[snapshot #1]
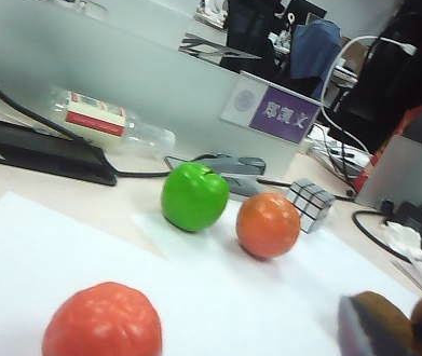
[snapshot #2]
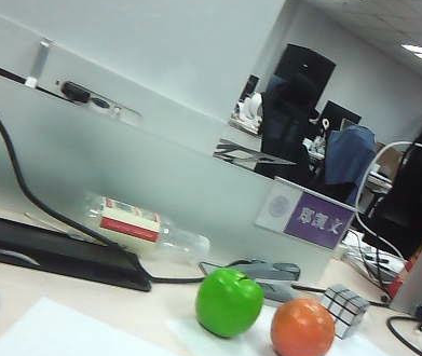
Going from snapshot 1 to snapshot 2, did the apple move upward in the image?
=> no
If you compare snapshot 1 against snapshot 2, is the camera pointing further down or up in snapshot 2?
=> up
